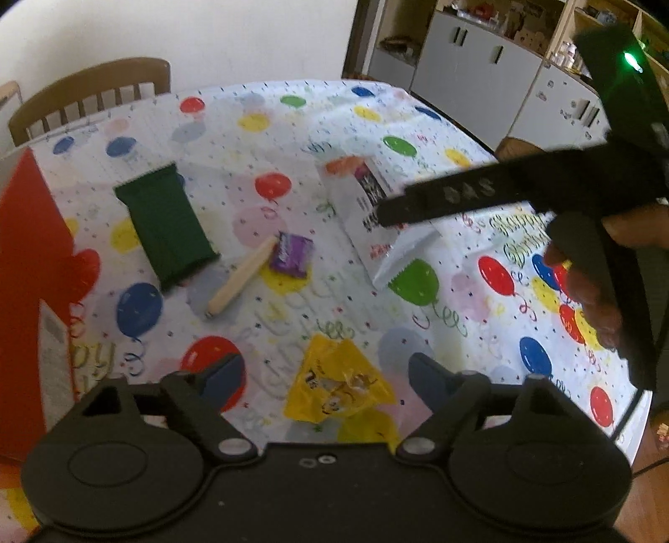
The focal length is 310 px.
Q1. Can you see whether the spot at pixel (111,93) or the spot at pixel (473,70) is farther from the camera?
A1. The spot at pixel (473,70).

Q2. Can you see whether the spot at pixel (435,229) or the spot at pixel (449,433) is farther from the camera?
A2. The spot at pixel (435,229).

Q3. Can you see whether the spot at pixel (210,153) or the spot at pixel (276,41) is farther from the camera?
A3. The spot at pixel (276,41).

